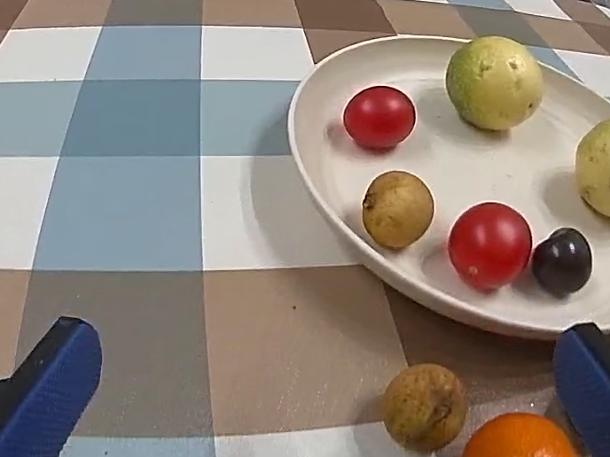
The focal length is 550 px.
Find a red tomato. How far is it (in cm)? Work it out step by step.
Location: (491, 239)
Edge pixels: (460, 275), (520, 215)
Apparent size = √((520 − 460)² + (275 − 215)²) = 85 px
Actual size ≈ 3.4 cm
Distance = focal length × actual size / apparent size = 550 × 3.4 / 85 = 22.0 cm
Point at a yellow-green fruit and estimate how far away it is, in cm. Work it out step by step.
Location: (491, 75)
Edge pixels: (494, 36), (494, 130)
Apparent size = 130 − 36 = 94 px
Actual size ≈ 5.2 cm
Distance = focal length × actual size / apparent size = 550 × 5.2 / 94 = 30.4 cm
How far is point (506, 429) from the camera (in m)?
0.138
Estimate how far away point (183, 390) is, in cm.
17.1
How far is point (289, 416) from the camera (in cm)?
17.1
